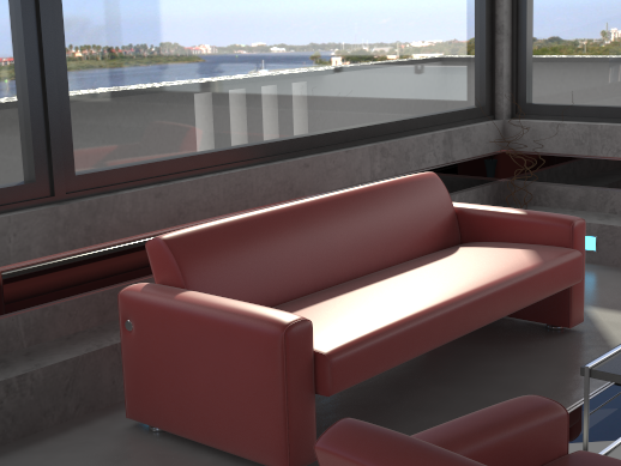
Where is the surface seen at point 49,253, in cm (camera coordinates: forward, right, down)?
(523, -129, 10)

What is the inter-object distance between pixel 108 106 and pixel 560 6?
13.3ft

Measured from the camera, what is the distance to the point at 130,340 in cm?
479

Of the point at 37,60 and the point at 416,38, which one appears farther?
the point at 416,38

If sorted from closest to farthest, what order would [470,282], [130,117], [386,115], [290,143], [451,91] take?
[470,282], [130,117], [290,143], [386,115], [451,91]

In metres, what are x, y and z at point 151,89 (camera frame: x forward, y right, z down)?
(5.81, -0.87, -0.79)

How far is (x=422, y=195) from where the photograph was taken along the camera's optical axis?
622 cm

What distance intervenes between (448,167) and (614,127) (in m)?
1.24

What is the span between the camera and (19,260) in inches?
201

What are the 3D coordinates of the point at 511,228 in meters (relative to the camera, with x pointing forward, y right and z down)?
(6.20, 1.17, -0.03)

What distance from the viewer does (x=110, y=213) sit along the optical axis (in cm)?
550

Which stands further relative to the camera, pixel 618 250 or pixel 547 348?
pixel 618 250

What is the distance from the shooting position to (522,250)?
592cm

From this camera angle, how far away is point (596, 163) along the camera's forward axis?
26.1ft

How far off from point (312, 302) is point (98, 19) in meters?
1.86

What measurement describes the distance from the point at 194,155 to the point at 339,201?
919 mm

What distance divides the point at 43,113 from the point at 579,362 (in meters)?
3.04

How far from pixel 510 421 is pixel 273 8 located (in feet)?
13.0

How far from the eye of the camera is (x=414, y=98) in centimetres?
771

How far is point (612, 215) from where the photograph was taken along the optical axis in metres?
7.92

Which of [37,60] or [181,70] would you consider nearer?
[37,60]

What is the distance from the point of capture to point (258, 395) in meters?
4.30

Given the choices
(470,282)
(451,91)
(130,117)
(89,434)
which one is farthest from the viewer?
(451,91)
